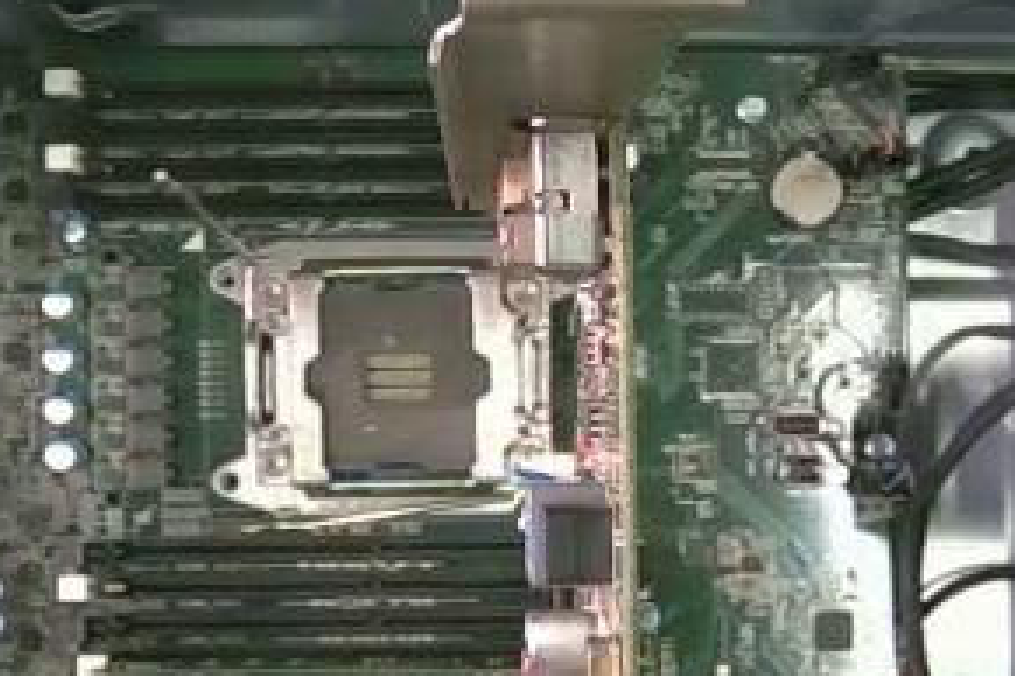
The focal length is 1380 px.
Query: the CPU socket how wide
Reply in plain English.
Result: Close to 83 mm.
